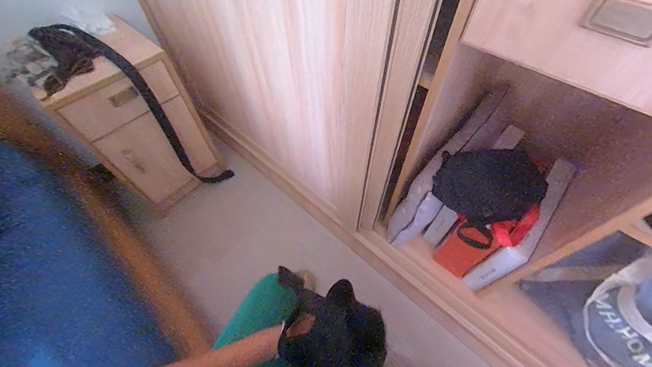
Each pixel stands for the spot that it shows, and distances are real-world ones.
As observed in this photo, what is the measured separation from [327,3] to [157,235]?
113.7cm

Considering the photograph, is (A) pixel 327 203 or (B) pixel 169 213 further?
(B) pixel 169 213

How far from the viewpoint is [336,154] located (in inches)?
30.67

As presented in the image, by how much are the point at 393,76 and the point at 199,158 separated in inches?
40.39

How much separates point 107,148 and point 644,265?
138.9cm

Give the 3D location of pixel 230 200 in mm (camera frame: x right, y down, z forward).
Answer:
(-444, 80, 1310)

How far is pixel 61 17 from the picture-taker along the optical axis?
2.555 feet

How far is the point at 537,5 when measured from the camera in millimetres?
344

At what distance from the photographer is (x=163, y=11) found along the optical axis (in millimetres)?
1046

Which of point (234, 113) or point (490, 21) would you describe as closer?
point (490, 21)

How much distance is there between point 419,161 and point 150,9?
112.2 centimetres

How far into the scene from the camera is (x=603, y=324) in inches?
24.15

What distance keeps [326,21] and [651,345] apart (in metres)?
0.898

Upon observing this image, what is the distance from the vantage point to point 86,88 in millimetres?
746

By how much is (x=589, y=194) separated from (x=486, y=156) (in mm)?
224

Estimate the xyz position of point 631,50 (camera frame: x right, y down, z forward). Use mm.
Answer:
(340, -148, 314)

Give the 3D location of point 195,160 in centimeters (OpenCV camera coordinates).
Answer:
(-57.7, -10.3, 124.9)

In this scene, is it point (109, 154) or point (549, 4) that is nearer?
point (549, 4)

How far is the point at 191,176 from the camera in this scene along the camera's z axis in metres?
1.220

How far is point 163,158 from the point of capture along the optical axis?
3.591ft

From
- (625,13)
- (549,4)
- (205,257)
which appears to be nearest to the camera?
(625,13)

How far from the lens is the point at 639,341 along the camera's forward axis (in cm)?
57.5

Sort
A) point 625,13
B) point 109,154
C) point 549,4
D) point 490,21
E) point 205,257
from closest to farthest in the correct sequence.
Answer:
point 625,13 < point 549,4 < point 490,21 < point 109,154 < point 205,257
